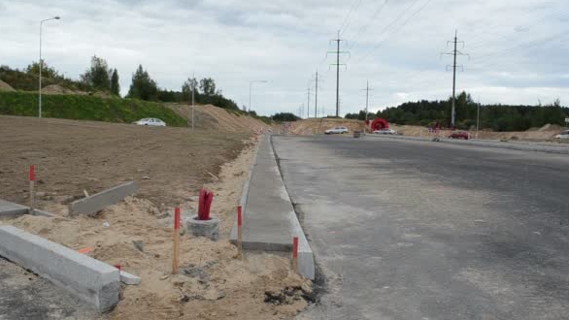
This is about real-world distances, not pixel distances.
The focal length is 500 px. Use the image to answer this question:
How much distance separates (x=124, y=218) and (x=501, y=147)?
3254 cm

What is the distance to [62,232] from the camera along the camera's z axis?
20.8ft

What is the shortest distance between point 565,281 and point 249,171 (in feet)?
36.7

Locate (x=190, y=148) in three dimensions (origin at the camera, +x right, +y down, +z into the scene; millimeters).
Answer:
(-4432, -528, 23716)

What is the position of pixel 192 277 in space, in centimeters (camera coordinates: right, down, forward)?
(-93, 119, 507)

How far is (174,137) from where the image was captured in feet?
107

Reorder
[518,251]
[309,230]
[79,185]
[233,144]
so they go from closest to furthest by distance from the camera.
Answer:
1. [518,251]
2. [309,230]
3. [79,185]
4. [233,144]

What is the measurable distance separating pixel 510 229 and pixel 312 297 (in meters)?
4.52

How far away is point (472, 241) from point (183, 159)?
12.4 m

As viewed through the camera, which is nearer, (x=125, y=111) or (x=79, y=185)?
(x=79, y=185)

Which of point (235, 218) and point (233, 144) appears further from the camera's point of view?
point (233, 144)

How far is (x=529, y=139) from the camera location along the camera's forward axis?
213 ft

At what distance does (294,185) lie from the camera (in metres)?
13.3

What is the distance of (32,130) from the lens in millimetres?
27564

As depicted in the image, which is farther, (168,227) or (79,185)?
(79,185)

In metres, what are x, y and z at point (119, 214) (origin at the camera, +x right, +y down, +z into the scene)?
(-2.66, 0.88, 8.08)

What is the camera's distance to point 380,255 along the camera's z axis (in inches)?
256

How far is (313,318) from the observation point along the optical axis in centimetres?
448

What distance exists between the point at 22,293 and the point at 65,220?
210 centimetres

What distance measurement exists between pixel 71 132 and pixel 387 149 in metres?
18.8

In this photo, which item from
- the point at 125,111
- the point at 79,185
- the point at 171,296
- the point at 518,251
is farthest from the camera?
the point at 125,111

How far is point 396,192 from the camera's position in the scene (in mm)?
11880

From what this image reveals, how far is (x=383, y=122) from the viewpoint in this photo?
205 feet
